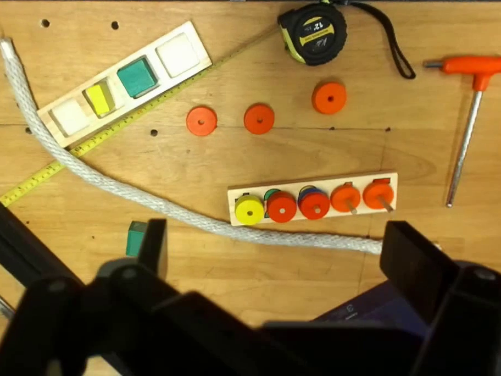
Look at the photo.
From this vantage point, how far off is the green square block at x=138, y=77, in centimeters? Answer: 45.8 centimeters
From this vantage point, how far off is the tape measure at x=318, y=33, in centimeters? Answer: 42.1 centimeters
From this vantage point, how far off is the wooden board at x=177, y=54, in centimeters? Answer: 46.3 centimeters
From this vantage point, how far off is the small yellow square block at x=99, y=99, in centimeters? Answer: 46.6 centimeters
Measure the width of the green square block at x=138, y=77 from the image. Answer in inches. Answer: 1.5 inches
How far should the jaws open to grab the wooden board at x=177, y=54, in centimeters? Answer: 5.4 centimeters
